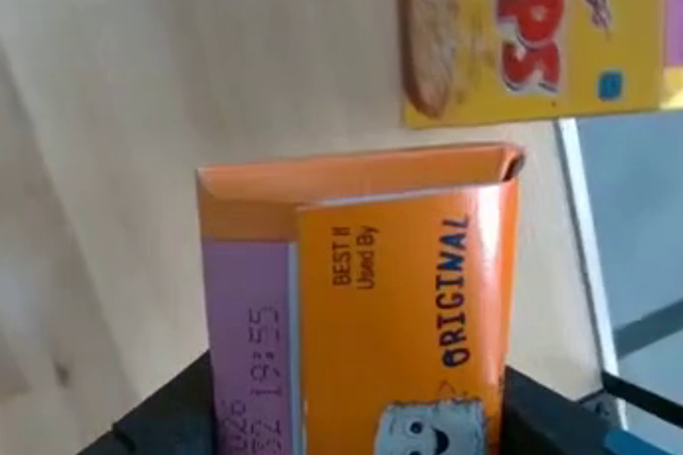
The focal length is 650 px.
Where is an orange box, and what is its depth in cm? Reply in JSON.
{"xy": [359, 244], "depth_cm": 7.1}
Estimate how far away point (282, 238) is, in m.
0.072
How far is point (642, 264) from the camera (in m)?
1.410
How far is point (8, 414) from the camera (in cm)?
27.2
